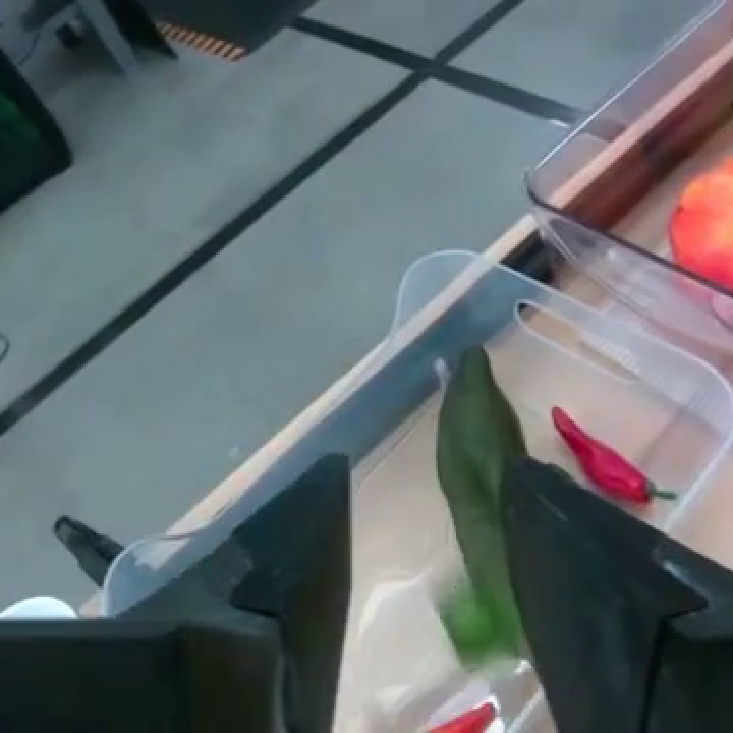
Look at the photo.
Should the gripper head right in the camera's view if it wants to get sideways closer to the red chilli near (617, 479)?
yes
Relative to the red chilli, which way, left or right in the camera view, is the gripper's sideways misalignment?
left
